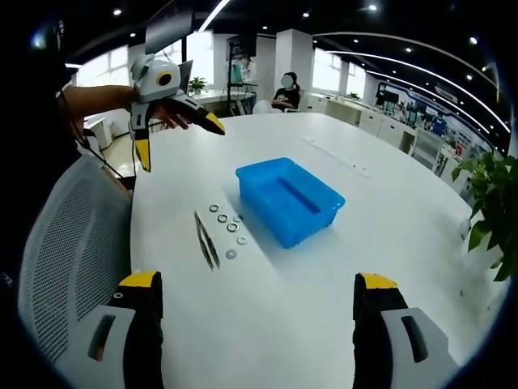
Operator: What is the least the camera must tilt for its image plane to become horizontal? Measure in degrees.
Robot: 52 deg
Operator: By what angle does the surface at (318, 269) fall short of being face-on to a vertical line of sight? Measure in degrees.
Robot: 0 deg
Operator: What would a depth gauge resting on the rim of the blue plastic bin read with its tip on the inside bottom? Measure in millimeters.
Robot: 51mm
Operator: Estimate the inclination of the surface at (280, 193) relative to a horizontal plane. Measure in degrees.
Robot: 1 deg
